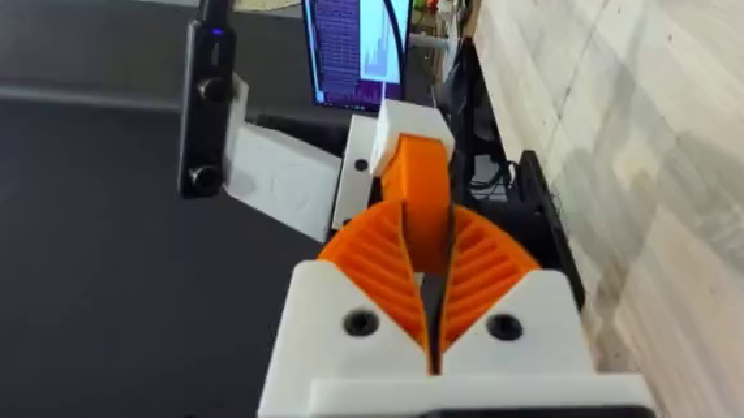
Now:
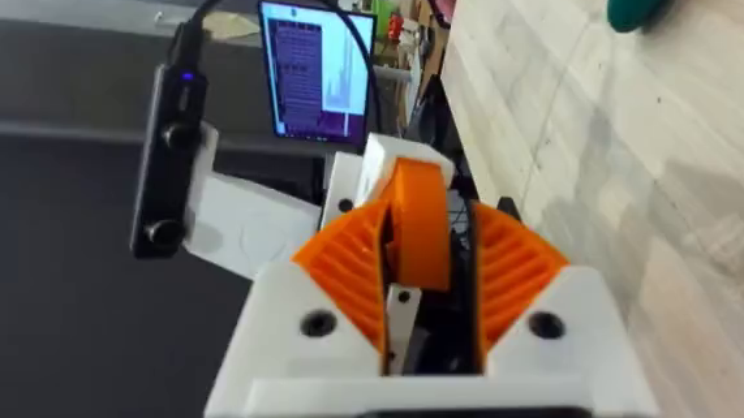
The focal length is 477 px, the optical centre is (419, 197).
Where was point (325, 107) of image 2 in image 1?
[362, 75]
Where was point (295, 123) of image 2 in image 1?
[333, 91]
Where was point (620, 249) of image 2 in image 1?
[630, 188]
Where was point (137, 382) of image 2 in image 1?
[187, 336]
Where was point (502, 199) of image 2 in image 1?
[524, 152]
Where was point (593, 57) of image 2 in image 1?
[614, 3]
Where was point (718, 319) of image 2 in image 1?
[712, 244]
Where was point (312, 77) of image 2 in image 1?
[350, 45]
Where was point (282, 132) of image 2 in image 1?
[321, 100]
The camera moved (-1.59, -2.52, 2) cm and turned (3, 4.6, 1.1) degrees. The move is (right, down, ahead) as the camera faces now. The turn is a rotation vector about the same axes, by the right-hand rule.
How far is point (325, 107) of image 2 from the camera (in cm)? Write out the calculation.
In image 1: (362, 75)
Lens distortion: small
Without the rotation = (362, 75) rotated by (-3, -4.6, -1.1) degrees = (322, 101)
Parallax in y = 101 - 107 = -6 px, too small to triangulate
Depth by eye ~ 183.2 cm
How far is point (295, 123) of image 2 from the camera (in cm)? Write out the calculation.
In image 1: (333, 91)
Lens distortion: small
Without the rotation = (333, 91) rotated by (-3, -4.6, -1.1) degrees = (292, 117)
Parallax in y = 117 - 123 = -6 px, too small to triangulate
Depth by eye ~ 191.5 cm
